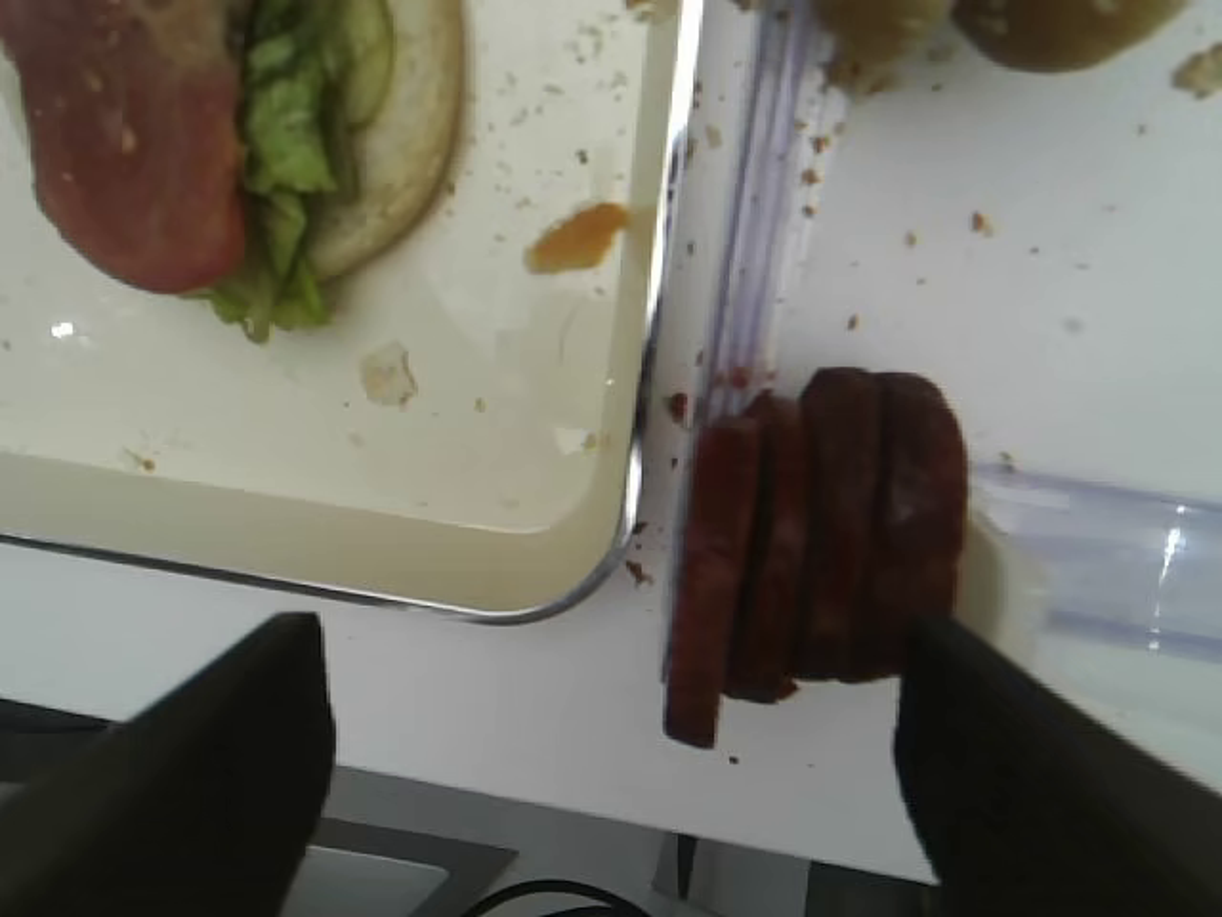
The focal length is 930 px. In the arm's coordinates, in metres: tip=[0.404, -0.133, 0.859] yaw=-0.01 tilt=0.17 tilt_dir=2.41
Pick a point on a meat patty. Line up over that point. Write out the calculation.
Meat patty: pixel (718, 507)
Spot straight below the gripper: (665, 472)
Offset right in the picture: about 0.012 m
Offset up in the picture: about 0.014 m (measured parallel to the ground, though from here the point appears below the landing spot)
Picture right, in the arm's axes = (cos(yaw), sin(yaw)) = (cos(-0.01), sin(-0.01)) = (1.000, -0.010)
Picture up, in the arm's axes = (-sin(yaw), cos(yaw)) = (0.010, 1.000)
Move = offset right * picture right + offset up * picture up = 0.012 * (1.000, -0.010) + 0.014 * (0.010, 1.000) = (0.012, 0.014) m
Goal = tip + move = (0.404, -0.133) + (0.012, 0.014) = (0.416, -0.119) m
Length of the move = sqrt(0.012^2 + 0.014^2) = 0.018 m
Already lined up (within 0.02 m)? 0.018 < 0.02, so yes
